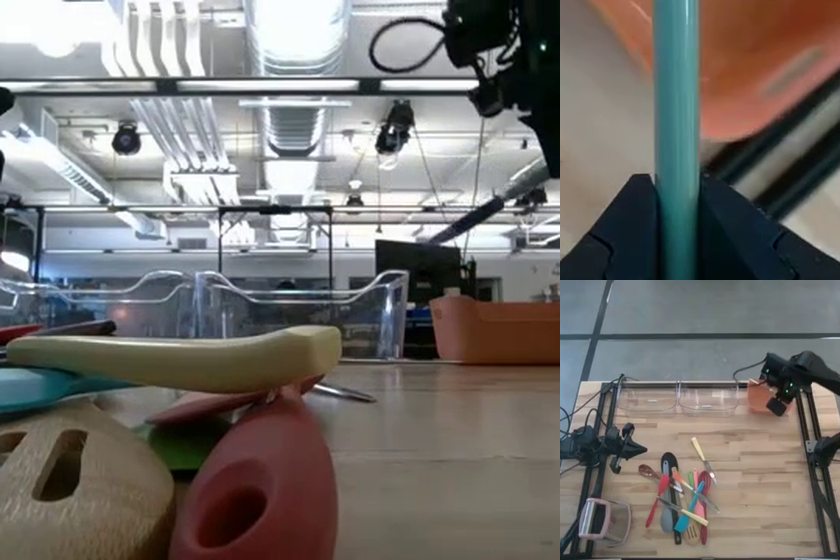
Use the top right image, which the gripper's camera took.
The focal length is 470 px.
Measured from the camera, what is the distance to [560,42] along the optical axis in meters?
0.287

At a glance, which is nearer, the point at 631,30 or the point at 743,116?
the point at 743,116

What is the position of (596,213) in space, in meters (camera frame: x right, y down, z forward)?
(-0.075, 0.053, 0.334)

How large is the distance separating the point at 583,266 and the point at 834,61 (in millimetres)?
240

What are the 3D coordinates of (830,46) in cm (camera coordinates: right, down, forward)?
(7.6, -5.5, 28.4)

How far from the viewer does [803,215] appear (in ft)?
1.329

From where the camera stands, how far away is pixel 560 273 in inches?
2.42

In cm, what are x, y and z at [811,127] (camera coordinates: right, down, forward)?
(8.5, -1.0, 37.5)

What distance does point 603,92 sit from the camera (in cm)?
30.9

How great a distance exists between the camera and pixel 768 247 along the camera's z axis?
7.3cm

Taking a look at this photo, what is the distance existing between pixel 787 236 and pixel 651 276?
0.081 feet

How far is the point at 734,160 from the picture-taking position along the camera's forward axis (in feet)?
1.122

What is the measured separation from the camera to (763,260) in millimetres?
69

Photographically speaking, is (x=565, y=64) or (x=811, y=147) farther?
(x=811, y=147)

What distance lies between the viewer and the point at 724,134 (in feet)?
0.863

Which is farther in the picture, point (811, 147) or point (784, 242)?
point (811, 147)

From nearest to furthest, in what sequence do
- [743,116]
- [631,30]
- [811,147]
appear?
[743,116] → [631,30] → [811,147]

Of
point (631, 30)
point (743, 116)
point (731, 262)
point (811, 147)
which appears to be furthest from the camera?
point (811, 147)

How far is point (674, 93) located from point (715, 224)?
0.086 ft

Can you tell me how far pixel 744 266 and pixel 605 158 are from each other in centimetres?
26.5

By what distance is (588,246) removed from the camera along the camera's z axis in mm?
69
